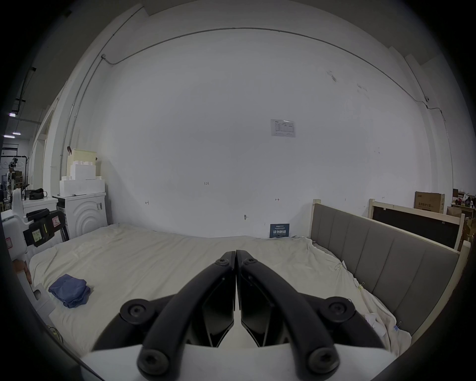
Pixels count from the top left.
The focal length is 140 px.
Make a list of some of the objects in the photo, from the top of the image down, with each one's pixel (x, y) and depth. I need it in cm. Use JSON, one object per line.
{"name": "white paper notice", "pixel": [279, 127], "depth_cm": 114.4}
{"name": "dark blue sign", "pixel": [276, 230], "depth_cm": 118.8}

